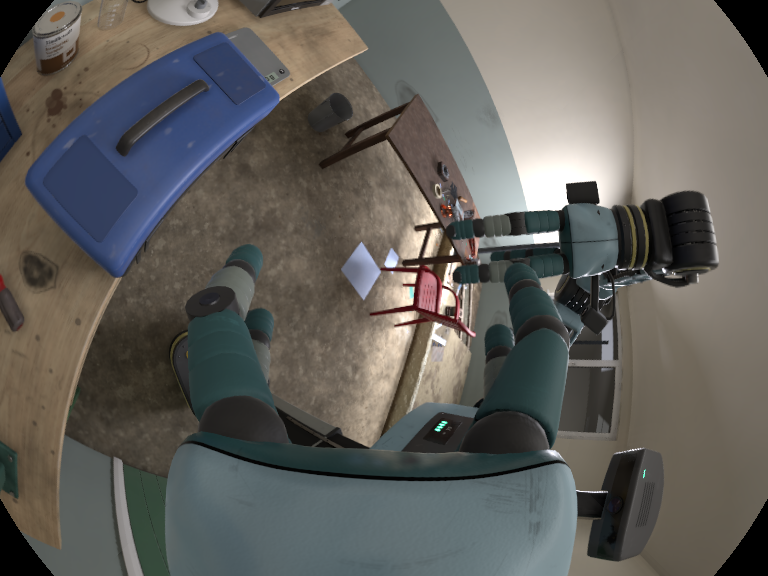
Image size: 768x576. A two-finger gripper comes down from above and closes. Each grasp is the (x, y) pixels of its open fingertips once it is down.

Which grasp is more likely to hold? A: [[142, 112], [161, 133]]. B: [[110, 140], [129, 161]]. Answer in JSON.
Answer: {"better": "A", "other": "slips"}

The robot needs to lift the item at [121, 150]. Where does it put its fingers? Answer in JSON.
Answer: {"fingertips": [[155, 104], [172, 122]]}

